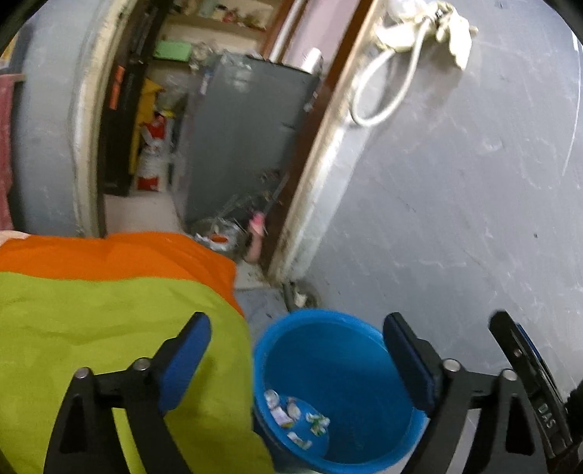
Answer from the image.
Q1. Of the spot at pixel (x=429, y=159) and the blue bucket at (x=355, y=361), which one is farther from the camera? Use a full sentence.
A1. Of the blue bucket at (x=355, y=361) and the spot at pixel (x=429, y=159), the camera is farther from the spot at pixel (x=429, y=159).

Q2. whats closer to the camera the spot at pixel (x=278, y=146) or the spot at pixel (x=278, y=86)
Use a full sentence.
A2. Of the spot at pixel (x=278, y=146) and the spot at pixel (x=278, y=86), the lower depth value goes to the spot at pixel (x=278, y=86).

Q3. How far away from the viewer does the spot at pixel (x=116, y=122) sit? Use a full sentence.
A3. The camera sees the spot at pixel (x=116, y=122) at a depth of 924 mm.

